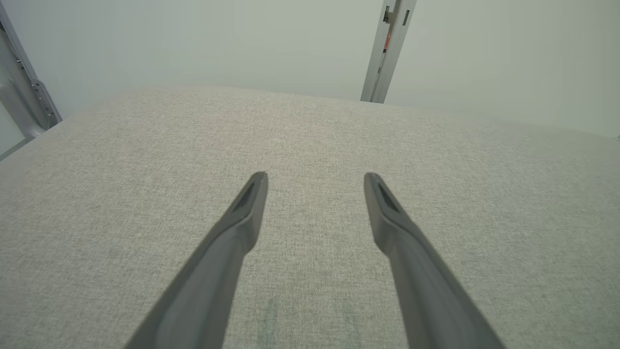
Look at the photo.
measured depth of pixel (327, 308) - 16.0 centimeters.
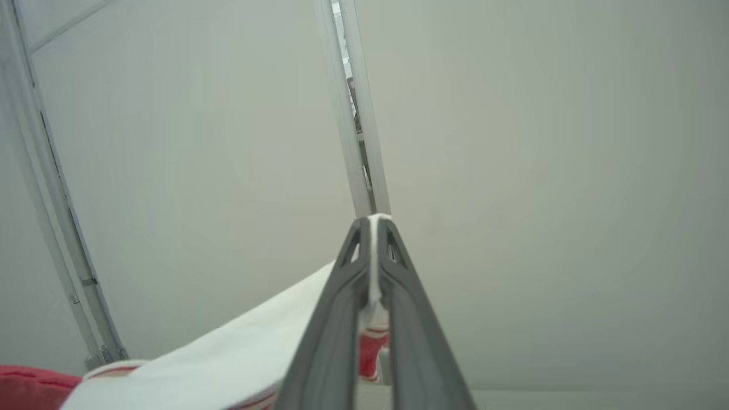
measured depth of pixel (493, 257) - 57.6 centimeters.
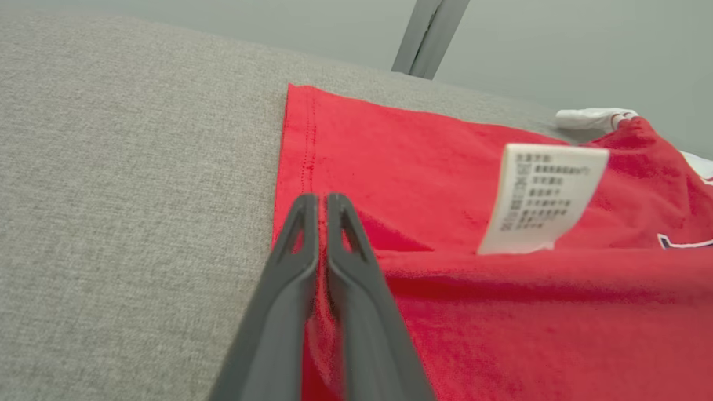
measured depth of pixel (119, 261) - 13.3 centimeters.
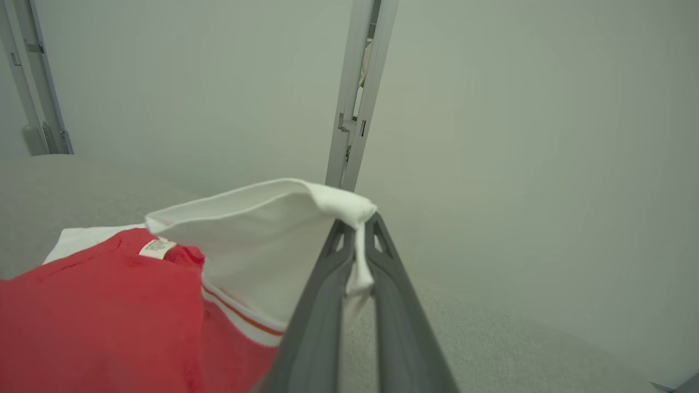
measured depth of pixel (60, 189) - 38.9 centimeters.
